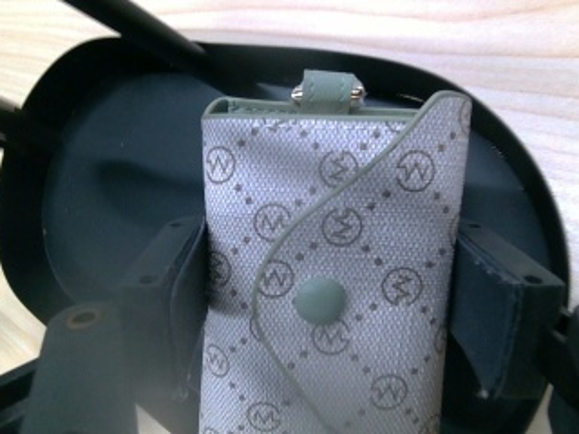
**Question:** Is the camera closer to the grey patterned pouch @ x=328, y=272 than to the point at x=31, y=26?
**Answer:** Yes.

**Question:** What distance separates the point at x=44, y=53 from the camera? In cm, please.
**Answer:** 29.6 centimeters.

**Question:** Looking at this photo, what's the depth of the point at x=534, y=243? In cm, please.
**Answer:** 12.4 centimeters.

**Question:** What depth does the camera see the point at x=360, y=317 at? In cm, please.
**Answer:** 8.1 centimeters.

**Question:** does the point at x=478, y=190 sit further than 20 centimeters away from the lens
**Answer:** No.

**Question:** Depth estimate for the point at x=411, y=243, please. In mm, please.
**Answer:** 77 millimeters.

